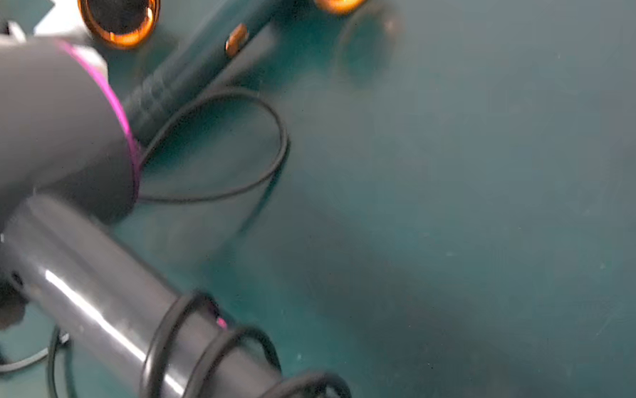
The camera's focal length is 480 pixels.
1. Give me the depth of the spot at pixel (21, 144).
Options: 155 mm | 251 mm | 662 mm | 408 mm
155 mm
2. Please verify whether the lens is less than 200 mm from the spot at pixel (481, 113).
Options: No | Yes
No
3. What's the z-distance of the spot at pixel (604, 98) from the camera?
Options: 176 mm | 57 mm | 310 mm | 100 mm
310 mm
4. At what distance from the camera does the spot at pixel (576, 71) appear?
Options: 121 mm | 327 mm | 73 mm | 199 mm
327 mm
